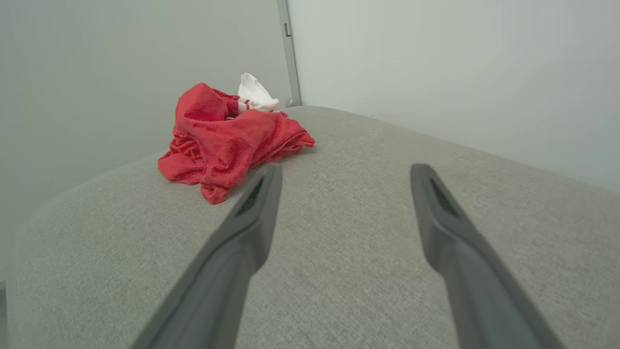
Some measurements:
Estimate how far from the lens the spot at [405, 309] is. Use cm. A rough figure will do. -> 22 centimetres from the camera.
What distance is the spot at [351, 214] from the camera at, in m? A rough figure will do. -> Depth: 0.32 metres.
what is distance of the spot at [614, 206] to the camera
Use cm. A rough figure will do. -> Roughly 29 centimetres from the viewpoint.
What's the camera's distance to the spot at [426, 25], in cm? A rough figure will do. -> Close to 59 centimetres.
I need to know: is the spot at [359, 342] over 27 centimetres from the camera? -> no
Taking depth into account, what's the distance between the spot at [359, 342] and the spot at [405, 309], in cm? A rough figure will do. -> Just about 4 centimetres.
